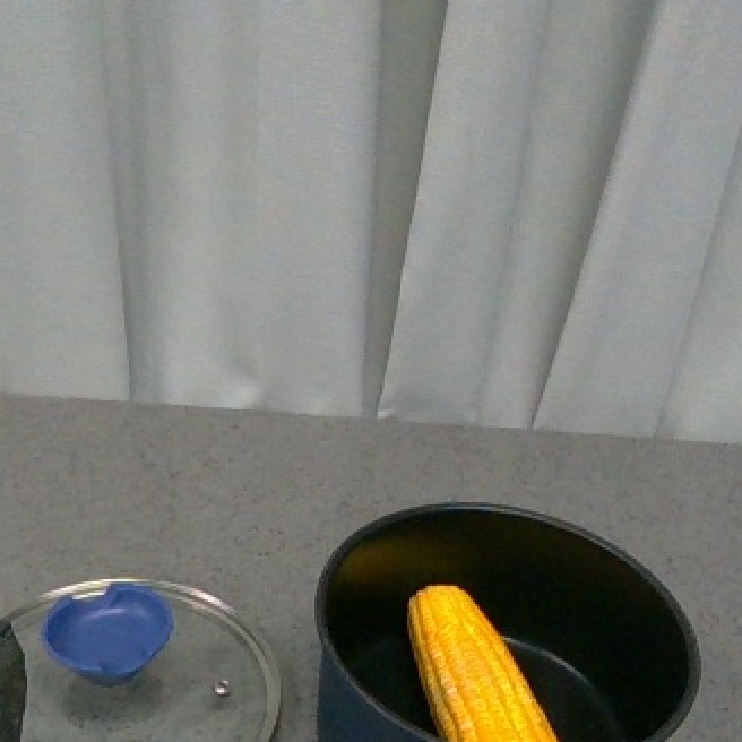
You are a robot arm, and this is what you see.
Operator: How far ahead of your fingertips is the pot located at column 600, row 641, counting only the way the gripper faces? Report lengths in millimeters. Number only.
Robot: 283
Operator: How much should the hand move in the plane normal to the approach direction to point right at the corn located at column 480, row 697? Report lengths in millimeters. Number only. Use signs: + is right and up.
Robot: 64, -209
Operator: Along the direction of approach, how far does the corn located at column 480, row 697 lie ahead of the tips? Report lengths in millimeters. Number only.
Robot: 219
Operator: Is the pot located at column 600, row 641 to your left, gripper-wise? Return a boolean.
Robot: False
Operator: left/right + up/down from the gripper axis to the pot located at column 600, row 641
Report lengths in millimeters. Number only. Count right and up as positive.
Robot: 138, -230
